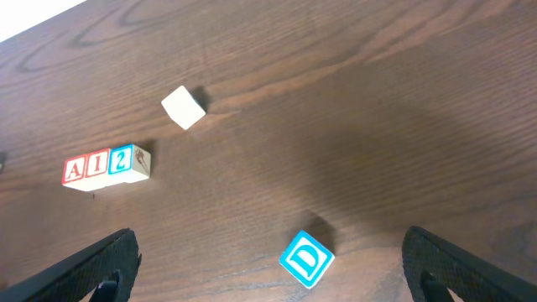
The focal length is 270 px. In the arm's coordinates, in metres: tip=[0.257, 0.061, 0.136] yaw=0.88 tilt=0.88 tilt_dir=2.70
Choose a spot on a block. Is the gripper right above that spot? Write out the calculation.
Block: at (306, 259)
Going straight down, the gripper lands at: (312, 261)
Offset right in the image ≈ -0.004 m
Offset up in the image ≈ 0.000 m
Image right, in the arm's axes = (cos(yaw), sin(yaw)) = (cos(0.88), sin(0.88)) = (0.637, 0.771)
Image up, in the arm's axes = (-sin(yaw), cos(yaw)) = (-0.771, 0.637)
Move = offset right × image right + offset up × image up = -0.004 × (0.637, 0.771) + 0.000 × (-0.771, 0.637) = (-0.003, -0.003) m
Target = tip + move = (0.257, 0.061) + (-0.003, -0.003) = (0.254, 0.058) m
Distance to move = √((-0.003)² + (-0.003)²) = 0.004 m
Lined up (within 0.02 m)? 0.004 < 0.02, so yes
